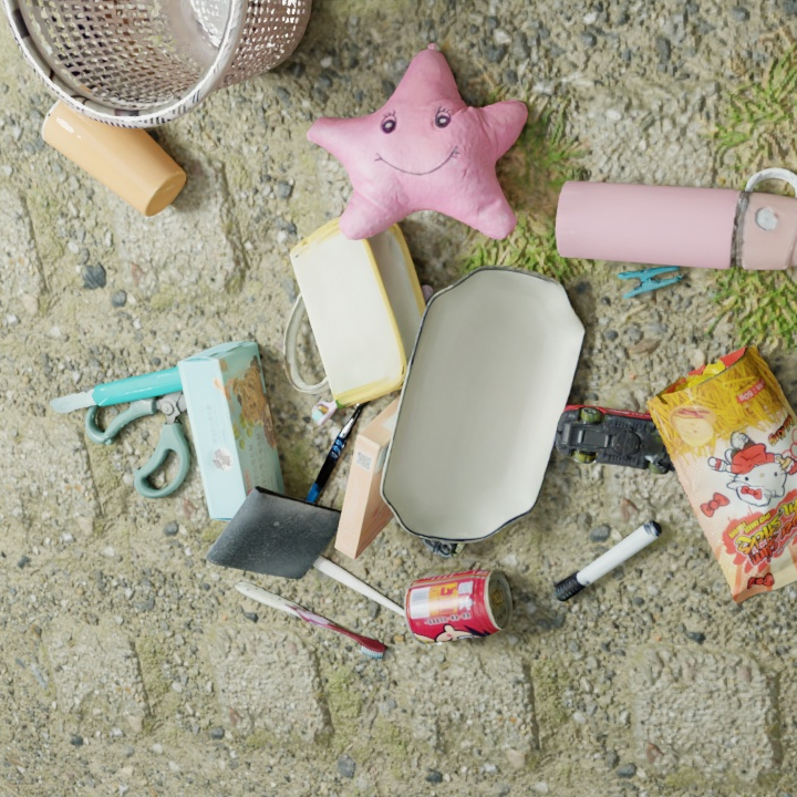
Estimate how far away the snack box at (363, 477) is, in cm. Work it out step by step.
Edges: (388, 405), (359, 555)
True size across the line of sight ≈ 14.7 cm
Apparent size = √((388 - 359)² + (555 - 405)²) = 153 px
Focal length ≈ 1020 px
Distance from the camera = focal length × true size / apparent size = 1020 × 14.7 / 153 = 98.0 cm
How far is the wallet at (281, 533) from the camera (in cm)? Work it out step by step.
Edges: (228, 522), (324, 550)
True size across the line of sight ≈ 10.3 cm
Apparent size = √((324 - 228)² + (550 - 522)²) = 100 px
Distance from the camera = focal length × true size / apparent size = 1020 × 10.3 / 100 = 105.1 cm
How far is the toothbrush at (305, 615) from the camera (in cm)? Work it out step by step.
Edges: (238, 583), (383, 653)
True size across the line of sight ≈ 17.9 cm
Apparent size = √((383 - 238)² + (653 - 583)²) = 161 px
Distance from the camera = focal length × true size / apparent size = 1020 × 17.9 / 161 = 113.4 cm
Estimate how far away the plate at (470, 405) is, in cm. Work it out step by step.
Edges: (522, 271), (440, 543)
True size across the line of sight ≈ 26.0 cm
Apparent size = √((522 - 440)² + (543 - 271)²) = 284 px
Distance from the camera = focal length × true size / apparent size = 1020 × 26.0 / 284 = 93.4 cm
